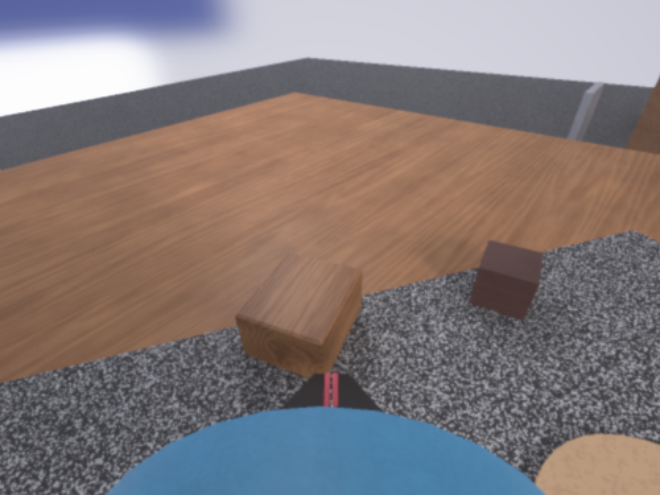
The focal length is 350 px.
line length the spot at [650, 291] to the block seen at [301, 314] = 21.7 centimetres
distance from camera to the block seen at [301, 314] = 16.5 centimetres
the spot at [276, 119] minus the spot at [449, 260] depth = 30.5 centimetres
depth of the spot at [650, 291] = 21.7 centimetres
